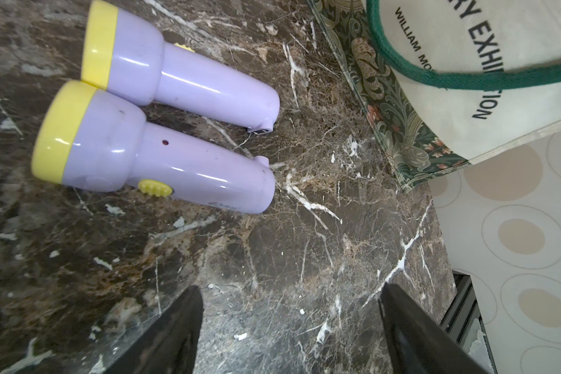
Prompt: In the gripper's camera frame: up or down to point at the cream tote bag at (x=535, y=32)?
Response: up

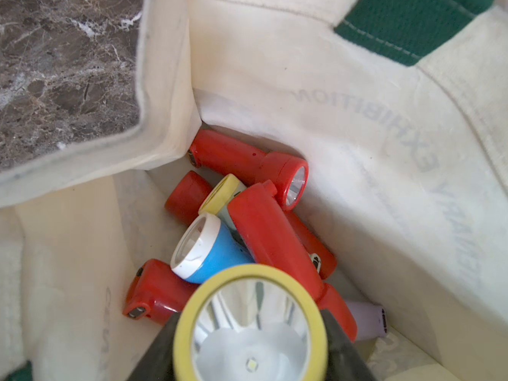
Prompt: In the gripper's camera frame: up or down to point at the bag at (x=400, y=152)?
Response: up

